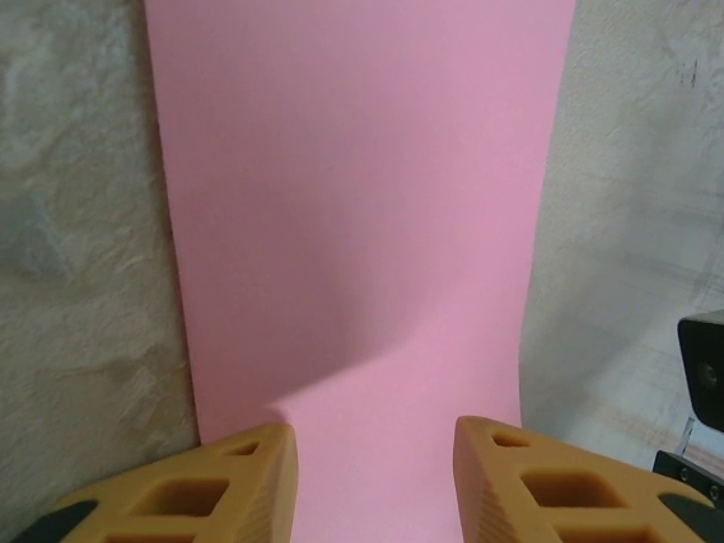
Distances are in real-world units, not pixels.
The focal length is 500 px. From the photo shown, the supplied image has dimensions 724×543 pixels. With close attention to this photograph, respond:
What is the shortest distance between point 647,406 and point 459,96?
352 mm

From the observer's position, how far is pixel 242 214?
74mm

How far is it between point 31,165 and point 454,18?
3.04 inches

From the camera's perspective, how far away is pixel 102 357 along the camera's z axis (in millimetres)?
66

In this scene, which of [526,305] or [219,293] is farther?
[526,305]

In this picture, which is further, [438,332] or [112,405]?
[438,332]

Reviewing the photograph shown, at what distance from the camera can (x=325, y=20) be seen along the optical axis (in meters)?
0.074

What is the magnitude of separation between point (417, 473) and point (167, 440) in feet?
0.265

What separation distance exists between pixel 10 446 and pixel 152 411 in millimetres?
17

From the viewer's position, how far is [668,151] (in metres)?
0.218

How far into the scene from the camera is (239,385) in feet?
0.275

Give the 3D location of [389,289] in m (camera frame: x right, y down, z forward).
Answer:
(0.006, 0.004, 0.104)

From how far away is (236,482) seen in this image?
0.070m

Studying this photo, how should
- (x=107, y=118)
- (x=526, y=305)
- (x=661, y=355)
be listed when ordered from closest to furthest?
(x=107, y=118) < (x=526, y=305) < (x=661, y=355)

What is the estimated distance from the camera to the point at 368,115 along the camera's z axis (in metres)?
0.086

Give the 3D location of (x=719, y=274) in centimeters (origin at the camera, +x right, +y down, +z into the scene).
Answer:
(31.3, 0.2, 42.7)

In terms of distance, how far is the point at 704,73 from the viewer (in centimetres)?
22.1
